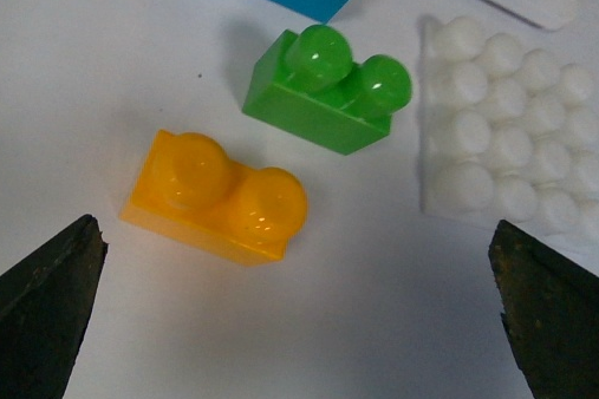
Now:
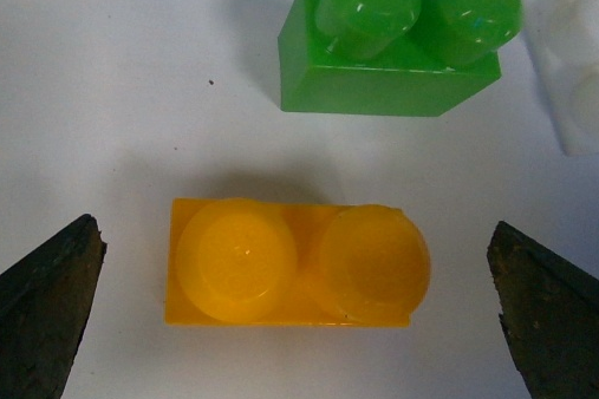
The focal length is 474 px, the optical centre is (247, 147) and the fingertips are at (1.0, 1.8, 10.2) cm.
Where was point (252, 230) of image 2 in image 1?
[209, 154]
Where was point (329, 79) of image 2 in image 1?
[281, 97]
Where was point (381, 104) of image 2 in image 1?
[308, 129]
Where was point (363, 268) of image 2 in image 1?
[266, 199]
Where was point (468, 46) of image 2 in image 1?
[373, 106]
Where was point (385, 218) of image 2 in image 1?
[287, 179]
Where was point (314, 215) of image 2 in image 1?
[245, 170]
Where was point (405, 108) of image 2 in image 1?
[324, 138]
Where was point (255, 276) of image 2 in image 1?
[202, 180]
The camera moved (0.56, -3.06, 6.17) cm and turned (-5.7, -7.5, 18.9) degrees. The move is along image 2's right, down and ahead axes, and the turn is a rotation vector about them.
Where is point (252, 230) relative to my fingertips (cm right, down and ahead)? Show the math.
In image 1: (209, 154)
Lens distortion: small
With the camera's turn undone = (209, 154) rotated by (5.7, 7.5, -18.9) degrees = (267, 109)
Shift in y = 109 - 230 = -121 px
Pixels from centre = 109 - 147 = -38 px
Depth = (focal length · move down - pixels from centre · move ahead) / shift = (474 · (-3.06) - (-38) · 6.17) / (-121) = (-1450.44 - (-234.46)) / (-121) = -1215.98 / (-121) = 10.0 cm
Right of the camera = (x - centre x) · depth / focal length = (252 - 247) · 10.0 / 474 = 0.1 cm
Down from the camera = (y - centre y) · depth / focal length = (230 - 147) · 10.0 / 474 = 1.8 cm
Offset = (right, down, depth) - fingertips = (0.1, 1.8, 10.0) - (1.0, 1.8, 10.2) = (-0.9, 0.0, -0.2) cm
Between the fingers? yes
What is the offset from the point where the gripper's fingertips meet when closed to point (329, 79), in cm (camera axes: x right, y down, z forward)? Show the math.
In image 1: (281, 97)
Lens distortion: small
With the camera's turn undone = (281, 97) rotated by (5.7, 7.5, -18.9) degrees = (318, 29)
Shift in y = 29 - 79 = -50 px
Pixels from centre = 29 - 147 = -118 px
Depth = (focal length · move down - pixels from centre · move ahead) / shift = (474 · (-3.06) - (-118) · 6.17) / (-50) = (-1450.44 - (-728.06)) / (-50) = -722.38 / (-50) = 14.4 cm
Right of the camera = (x - centre x) · depth / focal length = (329 - 247) · 14.4 / 474 = 2.5 cm
Down from the camera = (y - centre y) · depth / focal length = (79 - 147) · 14.4 / 474 = -2.1 cm
Offset = (right, down, depth) - fingertips = (2.5, -2.1, 14.4) - (1.0, 1.8, 10.2) = (1.5, -3.9, 4.2) cm
Between the fingers? no
